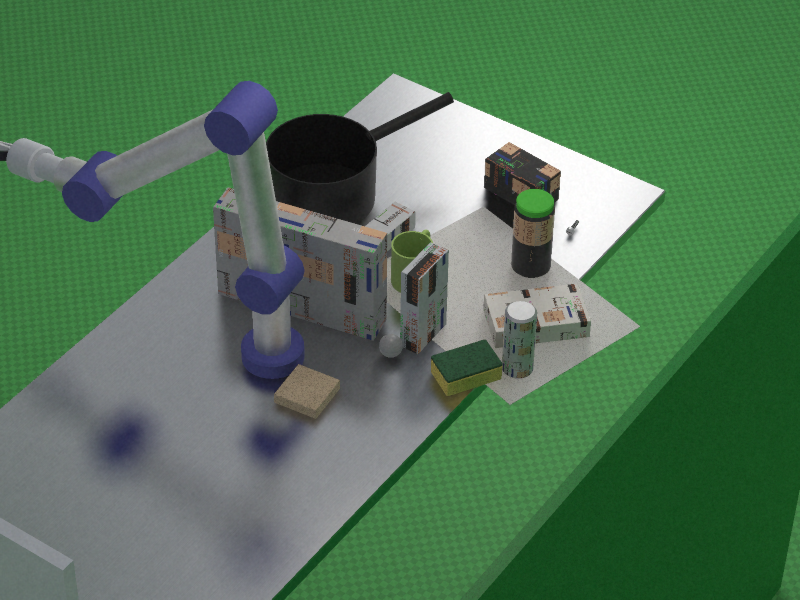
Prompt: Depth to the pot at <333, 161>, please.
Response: approximately 4.11 meters

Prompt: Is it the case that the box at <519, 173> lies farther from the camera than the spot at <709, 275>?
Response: no

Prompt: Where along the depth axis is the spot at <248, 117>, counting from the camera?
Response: approximately 3.37 meters

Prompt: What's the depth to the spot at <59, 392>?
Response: approximately 3.67 meters

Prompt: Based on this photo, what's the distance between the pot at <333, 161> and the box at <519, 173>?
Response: approximately 0.36 meters

